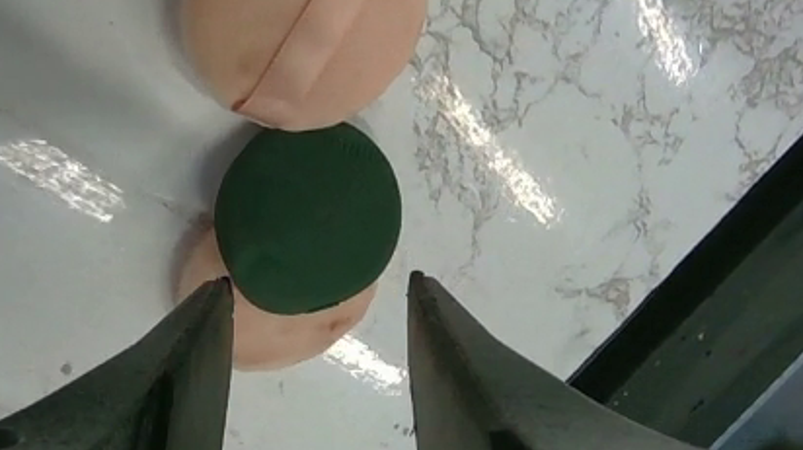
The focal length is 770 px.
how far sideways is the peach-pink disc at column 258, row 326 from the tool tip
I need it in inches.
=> 0.6 in to the left.
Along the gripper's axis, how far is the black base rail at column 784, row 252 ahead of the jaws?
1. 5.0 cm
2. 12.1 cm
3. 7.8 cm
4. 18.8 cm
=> 2. 12.1 cm
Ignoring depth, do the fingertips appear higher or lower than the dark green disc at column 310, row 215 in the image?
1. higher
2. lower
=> 2. lower
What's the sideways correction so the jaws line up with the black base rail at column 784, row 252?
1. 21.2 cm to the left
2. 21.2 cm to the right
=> 2. 21.2 cm to the right
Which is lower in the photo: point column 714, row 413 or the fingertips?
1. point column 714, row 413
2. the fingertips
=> 1. point column 714, row 413
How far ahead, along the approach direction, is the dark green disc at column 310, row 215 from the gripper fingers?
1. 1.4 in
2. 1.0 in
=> 1. 1.4 in
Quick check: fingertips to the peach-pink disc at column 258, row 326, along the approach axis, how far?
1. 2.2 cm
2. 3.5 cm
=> 1. 2.2 cm
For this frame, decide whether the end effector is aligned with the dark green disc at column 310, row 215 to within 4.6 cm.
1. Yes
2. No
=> 1. Yes
